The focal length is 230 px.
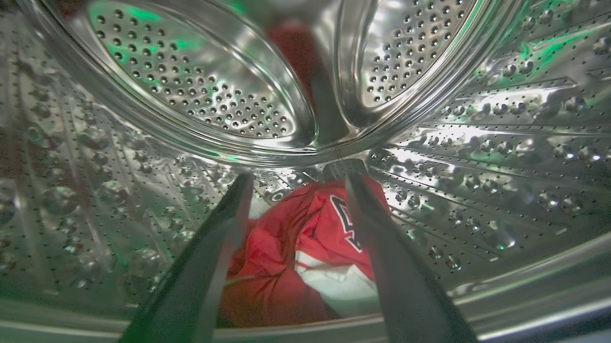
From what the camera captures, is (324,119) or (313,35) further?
(324,119)

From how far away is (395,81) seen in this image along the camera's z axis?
343 mm

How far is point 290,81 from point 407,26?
167 mm

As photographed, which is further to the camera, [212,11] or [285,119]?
[285,119]

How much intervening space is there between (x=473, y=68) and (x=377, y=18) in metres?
0.151

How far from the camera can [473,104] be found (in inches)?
12.32

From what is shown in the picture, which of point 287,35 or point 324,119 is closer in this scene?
point 287,35

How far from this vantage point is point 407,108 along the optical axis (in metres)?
0.363

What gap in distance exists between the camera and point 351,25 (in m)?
0.292

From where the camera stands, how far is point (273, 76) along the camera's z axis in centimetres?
34.0

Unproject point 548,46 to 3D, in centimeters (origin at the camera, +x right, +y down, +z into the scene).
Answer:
(28.0, -13.8, 25.3)

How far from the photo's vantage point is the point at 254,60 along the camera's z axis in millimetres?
325

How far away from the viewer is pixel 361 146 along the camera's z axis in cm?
39.5

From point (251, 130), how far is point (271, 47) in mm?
138

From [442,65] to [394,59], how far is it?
72 millimetres

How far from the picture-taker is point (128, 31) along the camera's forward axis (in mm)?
277

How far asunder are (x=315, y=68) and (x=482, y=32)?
221mm

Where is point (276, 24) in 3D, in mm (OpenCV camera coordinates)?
(-33, -172, 282)

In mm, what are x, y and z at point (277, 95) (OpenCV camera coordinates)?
(-39, -107, 361)

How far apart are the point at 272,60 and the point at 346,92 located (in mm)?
115

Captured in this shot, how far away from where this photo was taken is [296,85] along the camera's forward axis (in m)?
0.345
